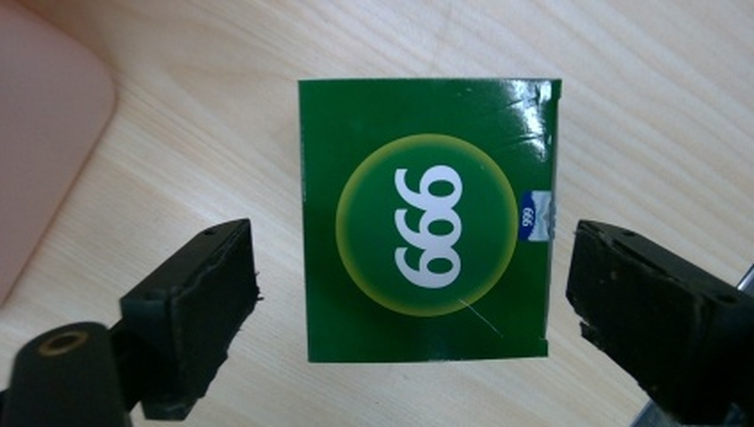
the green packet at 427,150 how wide approximately 7.3 centimetres
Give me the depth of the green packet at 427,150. approximately 11.0 centimetres
